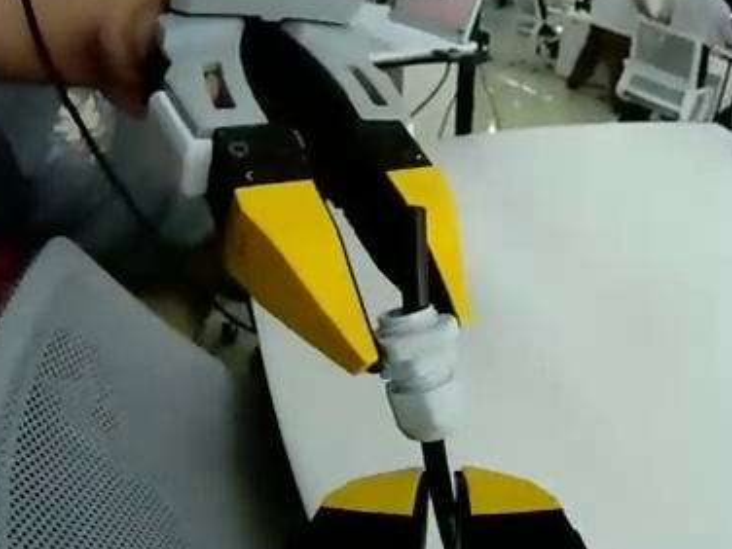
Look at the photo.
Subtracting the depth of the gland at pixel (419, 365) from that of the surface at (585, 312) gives 23 cm.
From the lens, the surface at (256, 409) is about 31 cm away.
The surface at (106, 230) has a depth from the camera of 53 cm.
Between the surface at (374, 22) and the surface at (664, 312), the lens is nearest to the surface at (664, 312).
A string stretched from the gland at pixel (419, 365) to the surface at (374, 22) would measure 78 cm.
